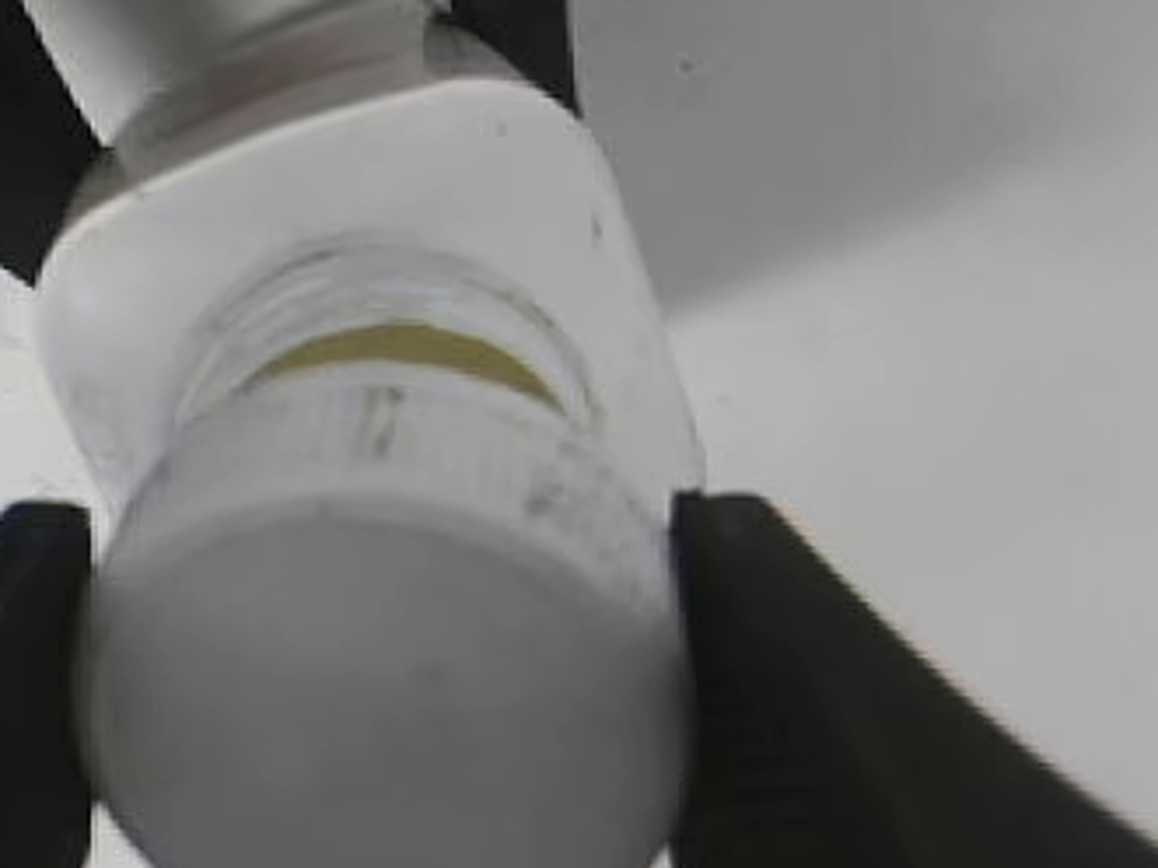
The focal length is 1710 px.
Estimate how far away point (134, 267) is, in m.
0.158
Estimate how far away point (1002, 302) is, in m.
0.258
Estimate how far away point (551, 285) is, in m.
0.157
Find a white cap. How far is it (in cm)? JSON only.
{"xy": [383, 680], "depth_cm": 10.2}
